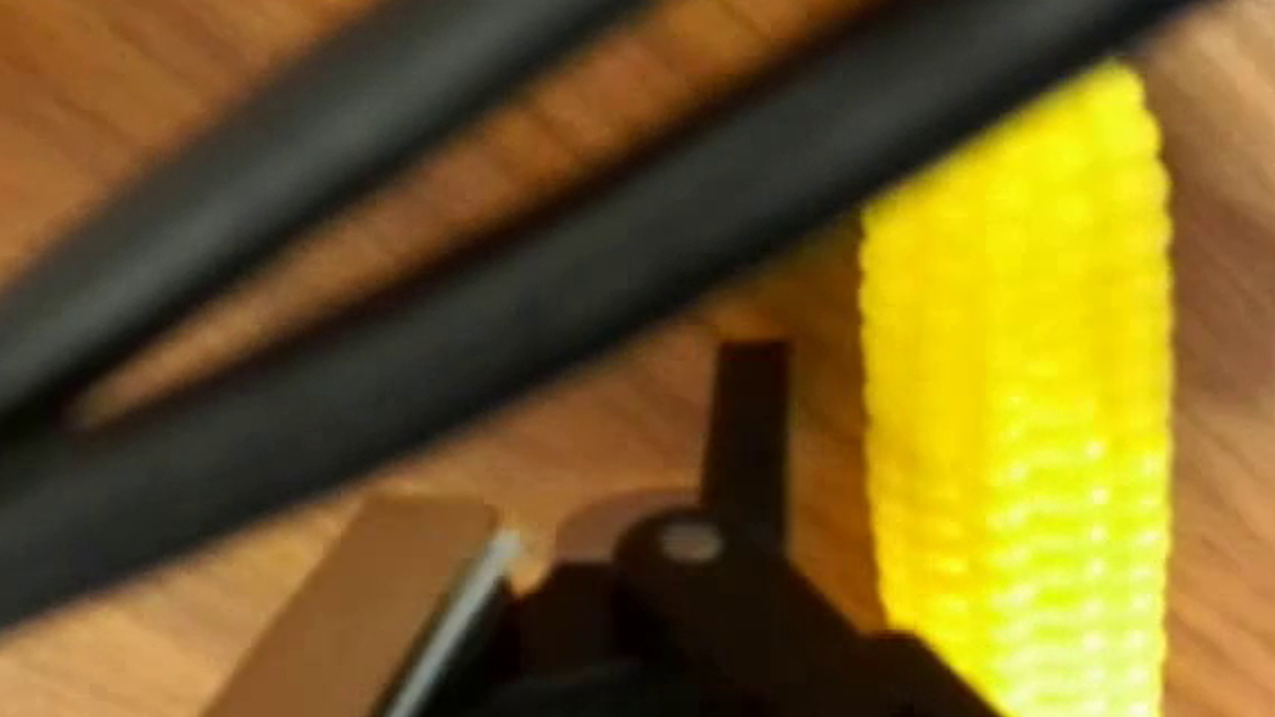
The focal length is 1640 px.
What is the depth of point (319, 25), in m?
0.161
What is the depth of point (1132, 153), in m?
0.155
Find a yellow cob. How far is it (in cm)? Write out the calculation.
Pixel: (1016, 249)
Edge pixels: (868, 433), (1168, 424)
Apparent size = sqrt((1168 - 868)^2 + (433 - 424)^2) = 300 px
Actual size: about 2.9 cm
Distance = focal length * actual size / apparent size = 1640 * 2.9 / 300 = 15.9 cm
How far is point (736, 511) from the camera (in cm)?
12.7
